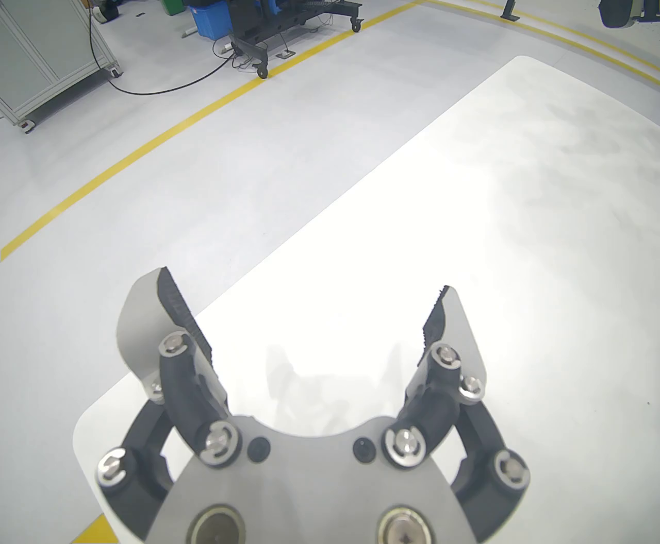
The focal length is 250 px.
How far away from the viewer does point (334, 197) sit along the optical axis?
45.27 inches

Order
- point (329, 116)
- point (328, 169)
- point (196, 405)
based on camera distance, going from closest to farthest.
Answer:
point (196, 405) < point (328, 169) < point (329, 116)

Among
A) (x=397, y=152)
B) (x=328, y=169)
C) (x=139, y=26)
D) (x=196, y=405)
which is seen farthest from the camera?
(x=139, y=26)

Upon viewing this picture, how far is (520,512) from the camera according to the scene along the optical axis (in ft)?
0.60

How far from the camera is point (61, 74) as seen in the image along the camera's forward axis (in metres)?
1.75

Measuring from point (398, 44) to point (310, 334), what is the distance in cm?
246.3

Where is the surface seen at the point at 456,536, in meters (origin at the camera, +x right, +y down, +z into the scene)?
(0.027, 0.050, 0.043)

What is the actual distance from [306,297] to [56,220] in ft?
5.66

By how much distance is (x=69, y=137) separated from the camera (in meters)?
1.63

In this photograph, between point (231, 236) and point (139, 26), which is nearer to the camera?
point (231, 236)

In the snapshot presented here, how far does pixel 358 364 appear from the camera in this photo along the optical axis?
24.1 cm

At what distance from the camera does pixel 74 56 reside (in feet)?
5.70

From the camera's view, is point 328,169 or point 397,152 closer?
point 397,152

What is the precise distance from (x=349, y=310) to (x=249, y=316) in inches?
4.23

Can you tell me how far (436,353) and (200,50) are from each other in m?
2.99

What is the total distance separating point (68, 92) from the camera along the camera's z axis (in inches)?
79.13

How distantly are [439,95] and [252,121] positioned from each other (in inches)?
45.23

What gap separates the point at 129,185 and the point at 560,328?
1758 mm

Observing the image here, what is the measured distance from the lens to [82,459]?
21.6 cm

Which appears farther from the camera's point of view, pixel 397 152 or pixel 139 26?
pixel 139 26

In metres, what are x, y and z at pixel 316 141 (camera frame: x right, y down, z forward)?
(0.006, -0.740, 1.337)

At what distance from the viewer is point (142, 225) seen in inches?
45.92

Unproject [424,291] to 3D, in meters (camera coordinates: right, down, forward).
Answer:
(0.120, 0.017, 0.272)
